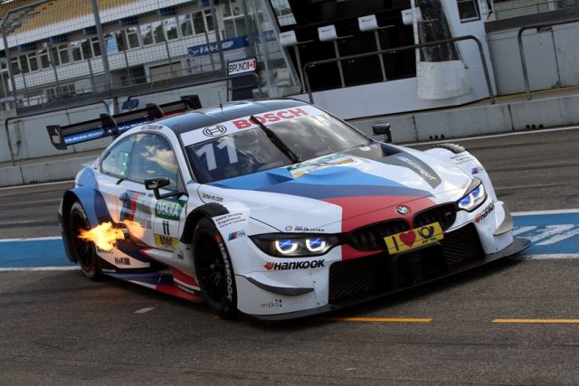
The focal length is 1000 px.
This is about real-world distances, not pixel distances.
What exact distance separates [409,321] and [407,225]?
70 cm

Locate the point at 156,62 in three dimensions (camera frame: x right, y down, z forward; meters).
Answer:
(-3.17, -3.10, 23.72)

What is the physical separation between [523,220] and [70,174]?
14.9 meters

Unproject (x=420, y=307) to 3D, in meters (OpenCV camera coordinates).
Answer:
(0.87, 0.76, 6.62)

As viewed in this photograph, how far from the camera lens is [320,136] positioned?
328 inches

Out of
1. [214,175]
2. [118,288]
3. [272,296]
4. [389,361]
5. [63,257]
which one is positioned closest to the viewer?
[389,361]

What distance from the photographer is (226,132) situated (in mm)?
8258

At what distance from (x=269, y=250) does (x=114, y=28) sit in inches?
701

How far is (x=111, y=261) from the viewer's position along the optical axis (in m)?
9.16

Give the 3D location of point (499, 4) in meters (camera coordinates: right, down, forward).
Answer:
(4.41, -3.95, 20.92)

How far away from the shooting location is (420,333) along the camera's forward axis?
607 centimetres

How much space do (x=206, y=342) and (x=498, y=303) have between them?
1.96 metres

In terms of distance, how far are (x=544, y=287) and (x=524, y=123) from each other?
10.2 metres

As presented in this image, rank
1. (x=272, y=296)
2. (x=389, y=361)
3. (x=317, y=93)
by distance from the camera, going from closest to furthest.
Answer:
(x=389, y=361) → (x=272, y=296) → (x=317, y=93)

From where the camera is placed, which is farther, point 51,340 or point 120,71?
point 120,71

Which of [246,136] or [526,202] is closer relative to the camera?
[246,136]

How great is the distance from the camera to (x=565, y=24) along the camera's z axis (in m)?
19.8

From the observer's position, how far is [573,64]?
19.7m

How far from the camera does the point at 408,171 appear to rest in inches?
290

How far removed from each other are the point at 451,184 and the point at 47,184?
52.5 feet

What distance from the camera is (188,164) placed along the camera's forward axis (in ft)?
26.3

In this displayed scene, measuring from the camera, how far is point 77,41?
24.0 meters

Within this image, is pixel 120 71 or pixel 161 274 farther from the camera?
pixel 120 71
